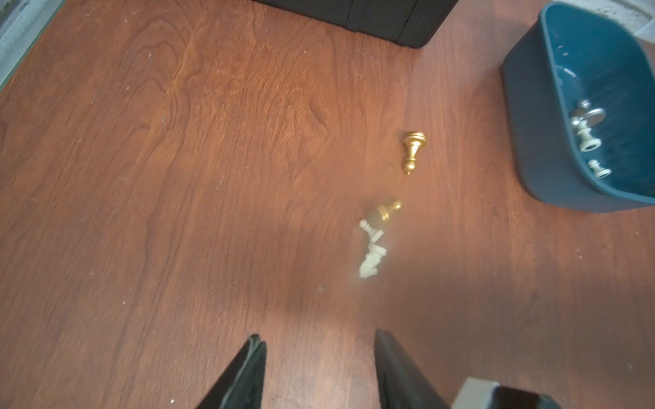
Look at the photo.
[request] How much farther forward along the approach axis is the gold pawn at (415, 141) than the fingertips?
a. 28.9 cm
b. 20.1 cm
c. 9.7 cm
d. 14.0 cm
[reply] b.
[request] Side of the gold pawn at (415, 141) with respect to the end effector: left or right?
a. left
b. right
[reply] b.
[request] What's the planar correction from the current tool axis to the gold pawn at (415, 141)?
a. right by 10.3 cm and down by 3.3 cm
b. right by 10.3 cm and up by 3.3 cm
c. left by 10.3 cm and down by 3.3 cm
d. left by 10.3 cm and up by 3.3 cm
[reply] b.
